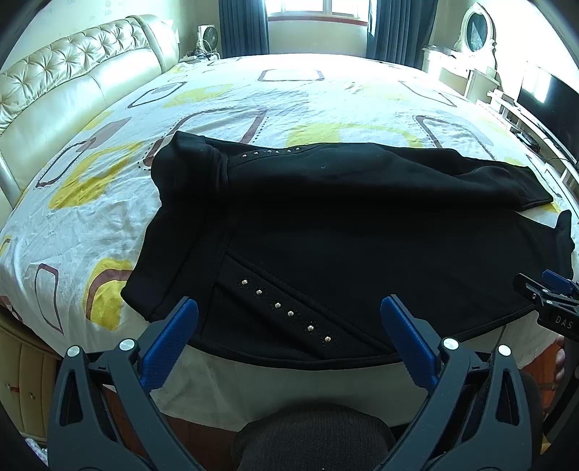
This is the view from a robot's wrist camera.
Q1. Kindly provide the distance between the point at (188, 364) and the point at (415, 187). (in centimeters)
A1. 28.6 cm.

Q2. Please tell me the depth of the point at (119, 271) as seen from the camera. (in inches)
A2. 7.6 in.

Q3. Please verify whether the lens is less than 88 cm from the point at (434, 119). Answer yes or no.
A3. Yes.

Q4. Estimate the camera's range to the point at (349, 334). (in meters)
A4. 0.150 m.

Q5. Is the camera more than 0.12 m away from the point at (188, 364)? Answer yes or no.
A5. Yes.

